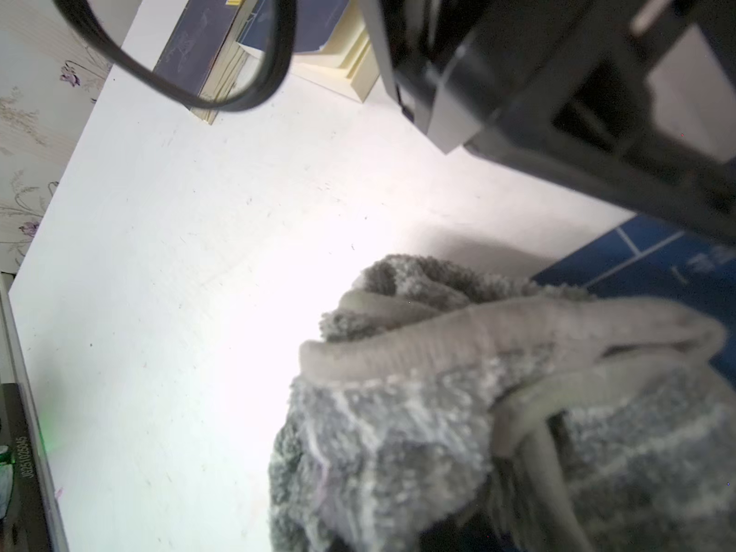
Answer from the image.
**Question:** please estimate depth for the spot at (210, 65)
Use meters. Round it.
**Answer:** Around 0.22 meters.

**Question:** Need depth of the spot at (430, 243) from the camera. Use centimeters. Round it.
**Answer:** I'd estimate 12 centimeters.

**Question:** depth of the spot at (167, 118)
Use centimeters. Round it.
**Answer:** It's roughly 26 centimeters from the lens.

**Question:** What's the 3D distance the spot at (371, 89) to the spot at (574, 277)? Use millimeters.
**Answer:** Roughly 118 millimeters in a straight line.

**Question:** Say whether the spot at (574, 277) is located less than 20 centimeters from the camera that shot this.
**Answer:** yes

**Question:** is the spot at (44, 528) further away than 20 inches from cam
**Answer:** no

